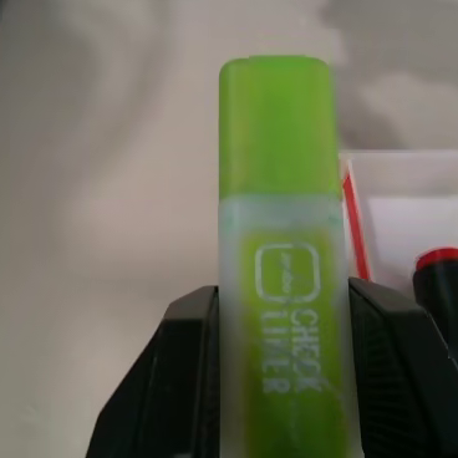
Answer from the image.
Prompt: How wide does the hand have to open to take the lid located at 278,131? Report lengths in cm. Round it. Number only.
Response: 2

